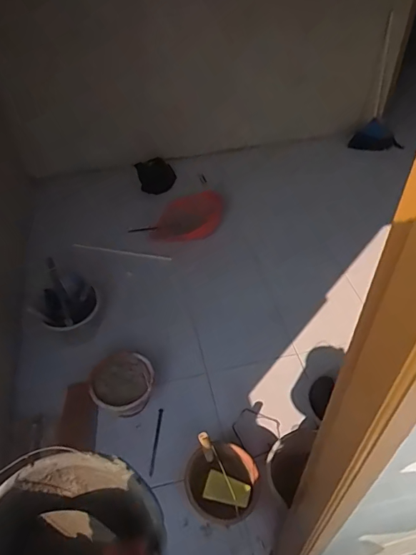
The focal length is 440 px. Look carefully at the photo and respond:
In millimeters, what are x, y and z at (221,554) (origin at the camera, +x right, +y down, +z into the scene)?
(40, 836, 1322)

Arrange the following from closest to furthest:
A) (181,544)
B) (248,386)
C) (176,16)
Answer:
1. (181,544)
2. (176,16)
3. (248,386)

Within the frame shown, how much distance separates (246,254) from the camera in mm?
2293

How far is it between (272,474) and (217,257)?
1154 mm

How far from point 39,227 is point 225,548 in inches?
64.06

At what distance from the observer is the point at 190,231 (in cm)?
224.9

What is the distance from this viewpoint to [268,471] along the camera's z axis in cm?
134.9

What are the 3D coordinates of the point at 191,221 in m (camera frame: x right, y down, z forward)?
(-0.083, -0.289, 2.256)

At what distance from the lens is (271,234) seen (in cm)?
245.8

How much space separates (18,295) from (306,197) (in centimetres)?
161.5

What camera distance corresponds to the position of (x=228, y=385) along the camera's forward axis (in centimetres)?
174.5

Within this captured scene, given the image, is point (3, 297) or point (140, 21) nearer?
point (140, 21)

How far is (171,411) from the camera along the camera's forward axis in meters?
1.65

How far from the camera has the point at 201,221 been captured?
2244mm

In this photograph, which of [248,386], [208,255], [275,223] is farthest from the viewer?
[275,223]

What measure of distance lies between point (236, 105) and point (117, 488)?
1.80 metres

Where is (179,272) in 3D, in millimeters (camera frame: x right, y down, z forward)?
(-141, -27, 2191)

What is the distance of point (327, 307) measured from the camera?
192.3 cm

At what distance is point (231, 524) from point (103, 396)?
0.60 m

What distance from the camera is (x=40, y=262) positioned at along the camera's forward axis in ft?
6.16

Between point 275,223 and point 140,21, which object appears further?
point 275,223

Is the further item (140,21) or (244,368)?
(244,368)

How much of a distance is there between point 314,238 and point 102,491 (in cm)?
197.4
